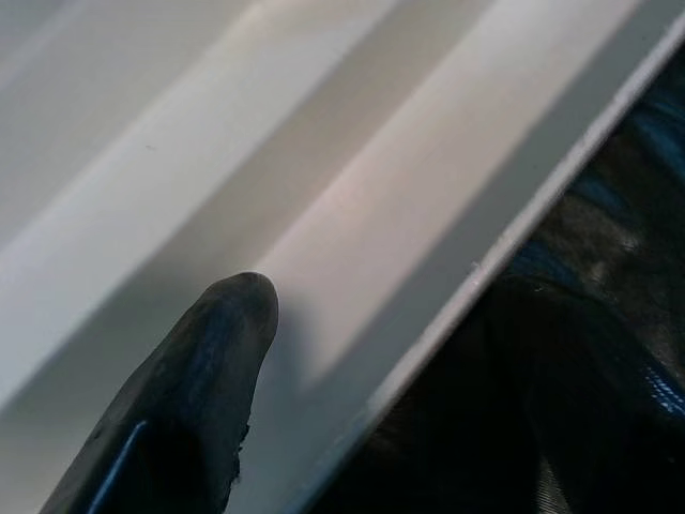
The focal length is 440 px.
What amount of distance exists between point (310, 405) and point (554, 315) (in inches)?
2.29

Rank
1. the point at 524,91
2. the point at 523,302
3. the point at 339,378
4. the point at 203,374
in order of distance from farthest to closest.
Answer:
the point at 524,91, the point at 339,378, the point at 523,302, the point at 203,374

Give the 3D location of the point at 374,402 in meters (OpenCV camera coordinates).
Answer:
(0.005, 0.032, 0.095)

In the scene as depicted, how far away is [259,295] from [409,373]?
0.037 meters

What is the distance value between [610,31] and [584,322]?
0.101 meters

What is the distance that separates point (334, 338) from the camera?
113 mm

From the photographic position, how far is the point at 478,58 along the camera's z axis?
13.9 centimetres

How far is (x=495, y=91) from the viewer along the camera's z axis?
0.138 metres

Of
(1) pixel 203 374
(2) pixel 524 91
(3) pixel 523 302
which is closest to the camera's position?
(1) pixel 203 374

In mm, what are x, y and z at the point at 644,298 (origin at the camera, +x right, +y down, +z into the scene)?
(70, 10, 102)

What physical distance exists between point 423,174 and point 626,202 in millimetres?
54

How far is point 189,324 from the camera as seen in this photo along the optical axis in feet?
0.236

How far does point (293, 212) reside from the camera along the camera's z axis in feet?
0.422

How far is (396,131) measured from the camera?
0.447ft

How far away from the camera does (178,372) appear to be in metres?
0.063

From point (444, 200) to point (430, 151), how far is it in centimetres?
2.0

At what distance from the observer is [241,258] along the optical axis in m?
0.123

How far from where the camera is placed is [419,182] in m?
0.130

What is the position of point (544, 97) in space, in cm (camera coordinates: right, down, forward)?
(5.9, -4.9, 13.2)

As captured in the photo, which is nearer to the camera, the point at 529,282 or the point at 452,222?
the point at 529,282

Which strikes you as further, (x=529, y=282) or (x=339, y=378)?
(x=339, y=378)

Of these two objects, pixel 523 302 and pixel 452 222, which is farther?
pixel 452 222
